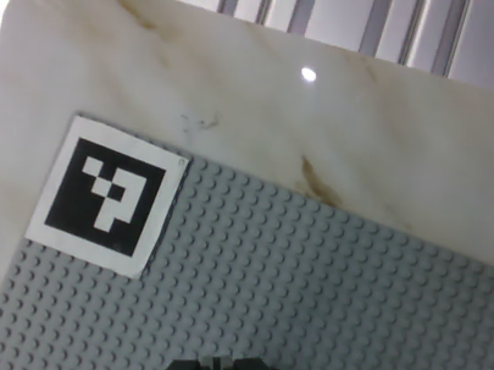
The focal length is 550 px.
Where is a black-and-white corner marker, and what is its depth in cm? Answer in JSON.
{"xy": [116, 176], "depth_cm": 29.3}
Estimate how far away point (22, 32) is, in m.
0.302
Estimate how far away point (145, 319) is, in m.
0.289
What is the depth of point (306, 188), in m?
0.291
